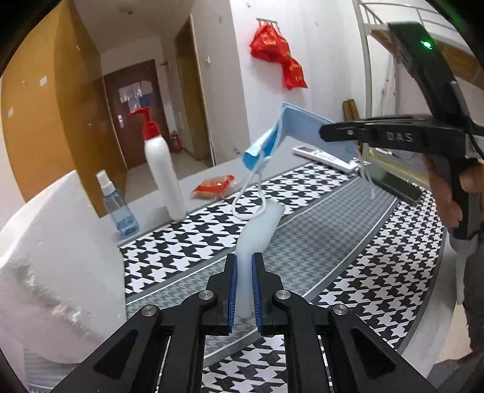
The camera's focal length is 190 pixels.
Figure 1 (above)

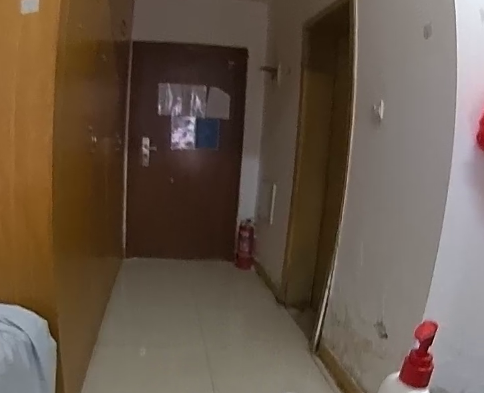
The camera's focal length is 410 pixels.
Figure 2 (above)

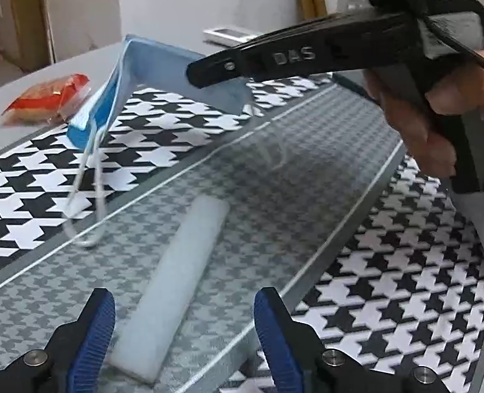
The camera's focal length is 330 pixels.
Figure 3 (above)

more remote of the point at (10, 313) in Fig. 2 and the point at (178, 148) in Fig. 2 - the point at (178, 148) in Fig. 2
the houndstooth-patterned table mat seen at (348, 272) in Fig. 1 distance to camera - 19.4 centimeters
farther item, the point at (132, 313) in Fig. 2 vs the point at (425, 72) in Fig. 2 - the point at (132, 313) in Fig. 2
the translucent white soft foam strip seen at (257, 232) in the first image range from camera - 14.4 centimeters
